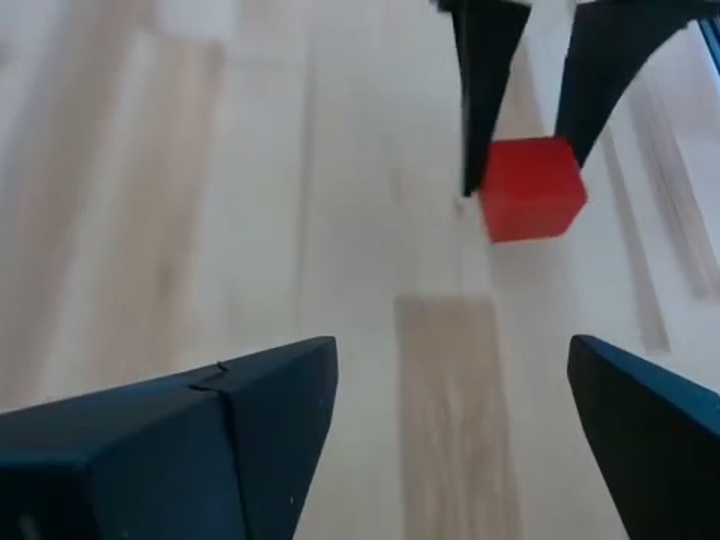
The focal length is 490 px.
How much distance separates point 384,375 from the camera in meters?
0.201

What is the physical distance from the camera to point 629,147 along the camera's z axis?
269 mm

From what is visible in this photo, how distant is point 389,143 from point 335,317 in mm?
99

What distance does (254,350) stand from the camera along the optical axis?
200 mm

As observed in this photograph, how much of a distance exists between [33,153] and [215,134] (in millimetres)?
77

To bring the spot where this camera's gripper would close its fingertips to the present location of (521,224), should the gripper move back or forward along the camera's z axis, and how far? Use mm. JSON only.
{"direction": "forward", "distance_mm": 81}

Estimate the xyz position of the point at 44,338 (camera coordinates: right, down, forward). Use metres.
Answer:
(-0.119, 0.026, 0.196)

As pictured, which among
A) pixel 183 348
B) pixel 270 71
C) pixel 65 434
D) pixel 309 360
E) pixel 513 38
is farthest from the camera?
pixel 270 71

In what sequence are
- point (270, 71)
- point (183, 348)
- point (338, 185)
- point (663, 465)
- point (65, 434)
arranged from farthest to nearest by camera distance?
point (270, 71) > point (338, 185) > point (183, 348) > point (663, 465) > point (65, 434)

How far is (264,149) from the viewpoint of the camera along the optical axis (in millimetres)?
243

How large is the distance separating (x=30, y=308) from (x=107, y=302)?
27mm

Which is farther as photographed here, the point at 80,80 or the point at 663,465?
the point at 80,80

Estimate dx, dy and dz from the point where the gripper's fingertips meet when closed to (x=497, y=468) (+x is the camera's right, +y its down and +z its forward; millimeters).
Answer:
(34, 59, 81)

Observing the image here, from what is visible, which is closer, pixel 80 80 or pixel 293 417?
pixel 293 417

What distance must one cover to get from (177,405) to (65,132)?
22.6 centimetres

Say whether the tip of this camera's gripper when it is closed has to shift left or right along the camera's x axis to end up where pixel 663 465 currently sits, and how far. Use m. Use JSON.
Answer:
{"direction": "right", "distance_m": 0.025}

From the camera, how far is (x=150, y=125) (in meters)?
0.242

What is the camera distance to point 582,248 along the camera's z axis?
23.7cm

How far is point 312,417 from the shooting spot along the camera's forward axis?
0.089 meters

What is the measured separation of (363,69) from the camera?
0.272m

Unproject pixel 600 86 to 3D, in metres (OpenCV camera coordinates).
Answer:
(0.087, -0.067, 0.168)

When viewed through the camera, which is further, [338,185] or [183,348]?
[338,185]

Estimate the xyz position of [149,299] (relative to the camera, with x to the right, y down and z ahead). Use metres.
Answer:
(-0.085, 0.012, 0.206)

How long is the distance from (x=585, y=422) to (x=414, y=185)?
16.7cm

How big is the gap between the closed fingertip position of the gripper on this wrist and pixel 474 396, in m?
0.102

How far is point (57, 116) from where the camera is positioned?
239mm
